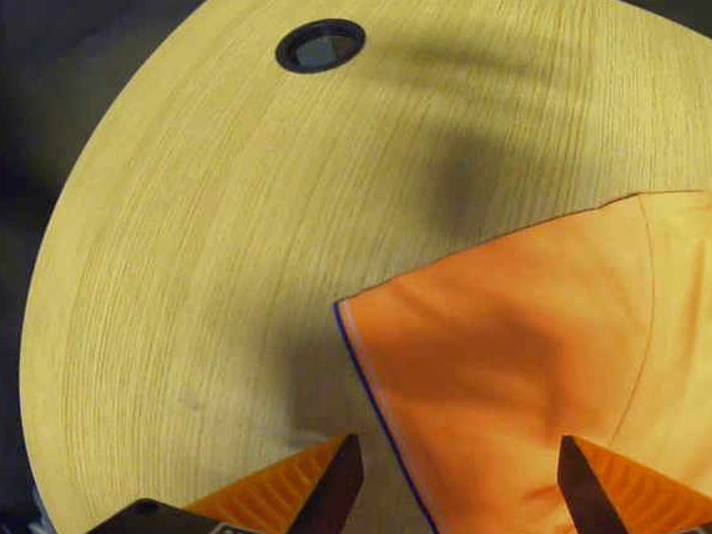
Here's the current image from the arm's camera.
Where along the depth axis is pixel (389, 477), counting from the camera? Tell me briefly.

I'd estimate 16.0 cm.

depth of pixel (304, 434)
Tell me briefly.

Somewhere near 17.1 cm.

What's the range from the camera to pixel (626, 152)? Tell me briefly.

I'd say 17.0 cm.

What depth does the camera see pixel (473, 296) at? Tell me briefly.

It's 16.6 cm away.

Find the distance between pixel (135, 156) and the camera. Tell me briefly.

Depth: 23.0 cm.

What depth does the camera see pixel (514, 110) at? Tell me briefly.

Somewhere near 18.7 cm.

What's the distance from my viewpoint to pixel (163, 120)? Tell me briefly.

Maybe 23.2 cm.

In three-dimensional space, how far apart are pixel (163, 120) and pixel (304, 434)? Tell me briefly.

Estimated: 23.2 cm.

